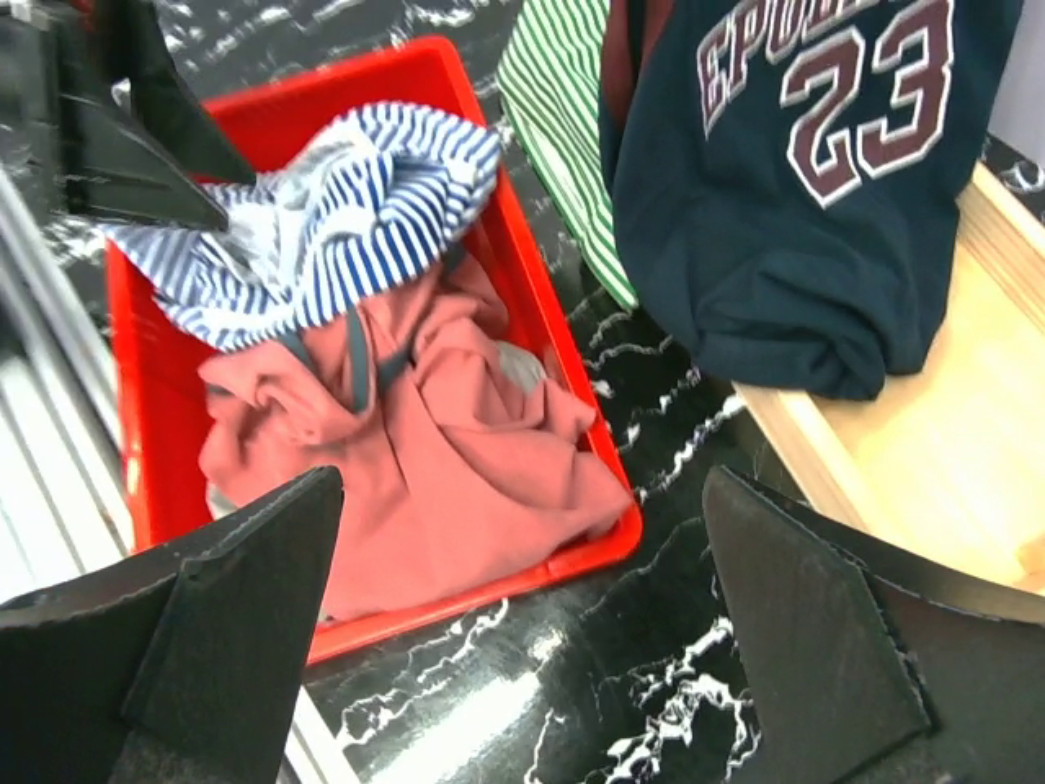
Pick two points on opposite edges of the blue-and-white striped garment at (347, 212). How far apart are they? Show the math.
Real span ≈ 27.6 cm
Endpoints: (158, 302), (498, 142)
Span in pixels = sqrt((498 - 158)^2 + (302 - 142)^2) = 376 px
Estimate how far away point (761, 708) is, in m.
0.115
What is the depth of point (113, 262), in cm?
45.4
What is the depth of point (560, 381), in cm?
41.5
